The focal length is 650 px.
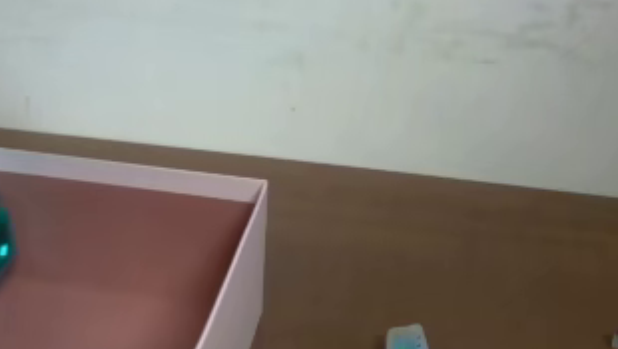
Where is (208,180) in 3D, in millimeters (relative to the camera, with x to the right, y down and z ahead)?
(-57, 4, 367)

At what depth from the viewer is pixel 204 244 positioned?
386mm

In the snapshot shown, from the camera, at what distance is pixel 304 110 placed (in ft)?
2.033

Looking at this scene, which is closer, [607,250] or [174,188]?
[174,188]

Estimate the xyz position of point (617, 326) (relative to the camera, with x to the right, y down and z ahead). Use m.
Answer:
(0.204, 0.100, 0.423)

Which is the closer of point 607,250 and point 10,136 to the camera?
point 607,250

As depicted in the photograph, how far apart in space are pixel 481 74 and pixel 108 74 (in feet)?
1.142

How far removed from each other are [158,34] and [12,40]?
14.6cm

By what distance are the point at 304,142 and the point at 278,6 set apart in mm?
128

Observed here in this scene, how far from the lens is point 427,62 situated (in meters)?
0.589

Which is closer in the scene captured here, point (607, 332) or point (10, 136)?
point (607, 332)

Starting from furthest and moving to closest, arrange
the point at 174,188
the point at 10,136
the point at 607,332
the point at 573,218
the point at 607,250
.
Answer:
the point at 10,136 > the point at 573,218 > the point at 607,250 > the point at 607,332 > the point at 174,188

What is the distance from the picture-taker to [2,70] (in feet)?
2.092

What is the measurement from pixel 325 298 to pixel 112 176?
158mm

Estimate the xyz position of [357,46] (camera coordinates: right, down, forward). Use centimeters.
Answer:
(4.3, -11.3, 59.1)

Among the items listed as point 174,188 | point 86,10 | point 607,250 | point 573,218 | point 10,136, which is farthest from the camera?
point 10,136

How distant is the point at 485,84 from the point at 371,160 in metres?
0.125

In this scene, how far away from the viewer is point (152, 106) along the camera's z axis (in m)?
0.636

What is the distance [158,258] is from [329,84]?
274mm

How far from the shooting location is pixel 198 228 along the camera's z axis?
381 millimetres

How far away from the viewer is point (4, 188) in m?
0.385

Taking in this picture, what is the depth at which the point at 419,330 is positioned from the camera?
0.374 metres

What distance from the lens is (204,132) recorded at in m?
0.641
